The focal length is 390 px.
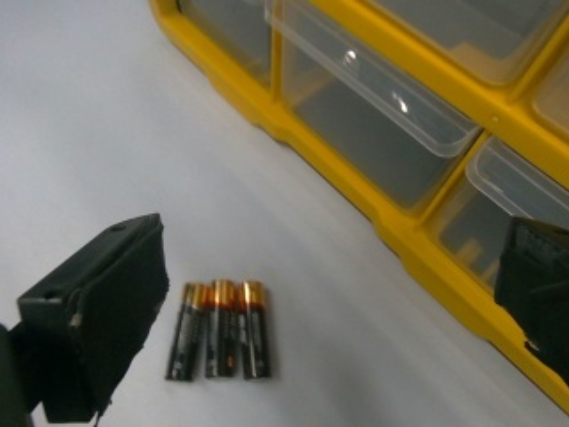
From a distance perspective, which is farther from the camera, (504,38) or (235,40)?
(235,40)

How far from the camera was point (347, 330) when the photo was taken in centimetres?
21.1

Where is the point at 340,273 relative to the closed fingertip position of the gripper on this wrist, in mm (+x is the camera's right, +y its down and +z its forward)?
(22, 29, 115)

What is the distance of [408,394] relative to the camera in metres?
0.20

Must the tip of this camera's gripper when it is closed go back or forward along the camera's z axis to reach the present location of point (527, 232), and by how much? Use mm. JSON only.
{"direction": "back", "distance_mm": 31}

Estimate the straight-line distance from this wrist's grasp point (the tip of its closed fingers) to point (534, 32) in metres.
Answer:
0.09

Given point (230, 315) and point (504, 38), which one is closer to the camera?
point (504, 38)

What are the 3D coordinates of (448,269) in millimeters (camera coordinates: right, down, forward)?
(88, 30, 204)

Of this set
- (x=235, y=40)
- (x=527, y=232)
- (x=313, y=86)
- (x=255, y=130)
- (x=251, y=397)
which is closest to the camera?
(x=527, y=232)

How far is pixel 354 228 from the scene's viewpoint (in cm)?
24.2

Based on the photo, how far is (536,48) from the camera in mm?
115

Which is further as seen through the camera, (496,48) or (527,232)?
(496,48)

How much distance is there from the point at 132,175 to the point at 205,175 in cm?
4.7

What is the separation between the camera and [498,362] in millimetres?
205

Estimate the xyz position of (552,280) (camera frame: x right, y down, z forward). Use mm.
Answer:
(52, 13, 74)

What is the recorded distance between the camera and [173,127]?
276 millimetres

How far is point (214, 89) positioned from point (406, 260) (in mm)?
188

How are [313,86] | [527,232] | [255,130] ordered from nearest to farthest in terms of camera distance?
1. [527,232]
2. [313,86]
3. [255,130]

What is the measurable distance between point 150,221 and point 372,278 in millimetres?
165

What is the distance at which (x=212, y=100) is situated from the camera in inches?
11.41

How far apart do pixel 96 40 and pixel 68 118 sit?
8.5 centimetres

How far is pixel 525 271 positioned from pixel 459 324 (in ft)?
0.49

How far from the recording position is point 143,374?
7.74 inches

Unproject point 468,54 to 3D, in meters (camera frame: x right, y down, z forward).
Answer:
(0.064, -0.055, 0.132)

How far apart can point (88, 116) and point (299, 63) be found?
0.535 ft

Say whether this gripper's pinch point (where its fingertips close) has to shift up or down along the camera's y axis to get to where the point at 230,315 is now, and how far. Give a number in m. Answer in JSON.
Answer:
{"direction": "down", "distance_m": 0.047}

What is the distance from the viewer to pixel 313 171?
0.860 feet
